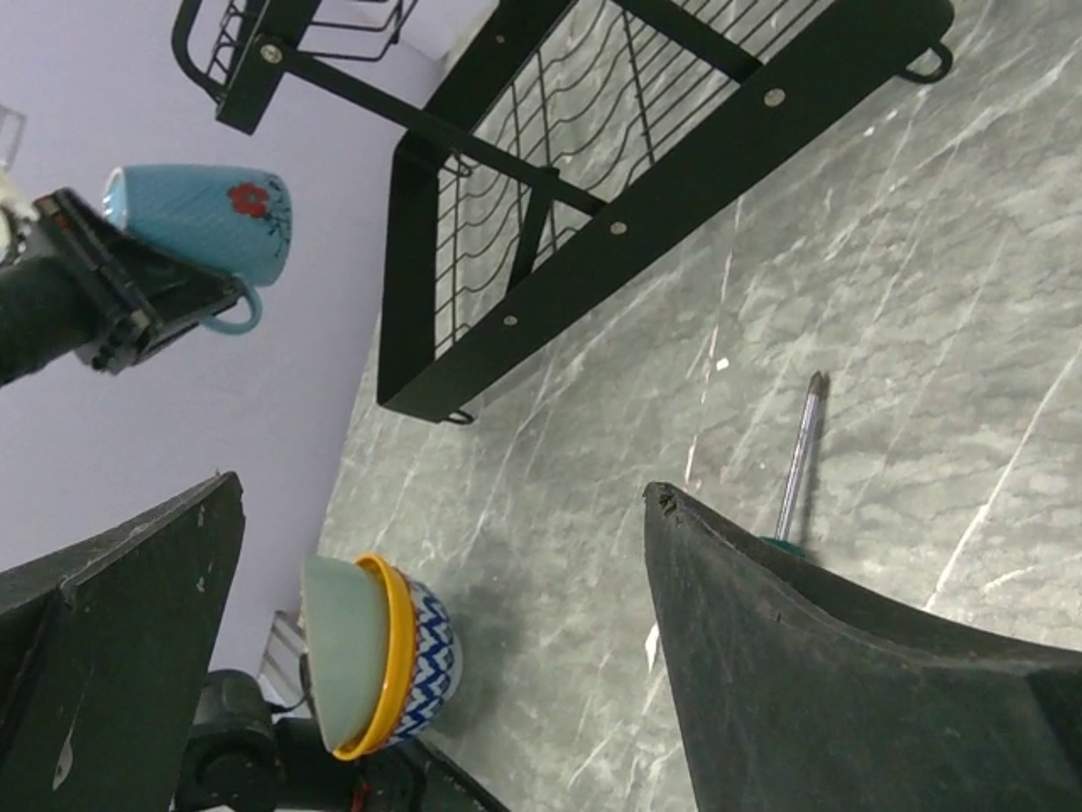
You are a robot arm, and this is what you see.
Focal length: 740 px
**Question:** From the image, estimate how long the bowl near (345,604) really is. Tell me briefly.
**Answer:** Looks like 10.3 cm.

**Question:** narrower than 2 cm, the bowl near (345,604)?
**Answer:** no

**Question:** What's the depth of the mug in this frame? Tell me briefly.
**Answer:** About 46.6 cm.

